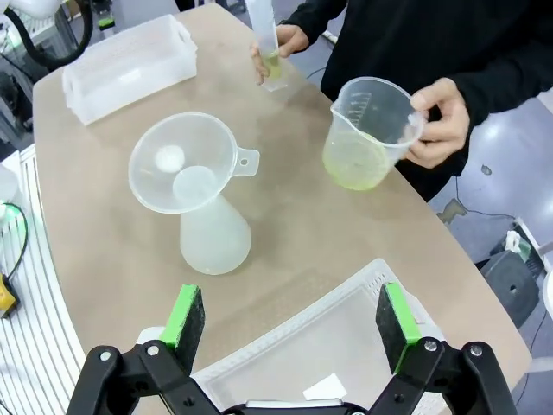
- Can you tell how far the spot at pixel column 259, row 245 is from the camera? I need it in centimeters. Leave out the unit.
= 45.8
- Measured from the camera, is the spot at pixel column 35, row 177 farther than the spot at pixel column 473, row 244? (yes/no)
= No.
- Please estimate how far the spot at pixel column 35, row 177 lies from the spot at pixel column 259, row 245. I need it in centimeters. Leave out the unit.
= 65.7
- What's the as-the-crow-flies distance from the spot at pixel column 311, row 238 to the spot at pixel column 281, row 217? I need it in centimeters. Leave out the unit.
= 5.6
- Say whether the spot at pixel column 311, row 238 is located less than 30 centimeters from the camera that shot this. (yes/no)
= No.
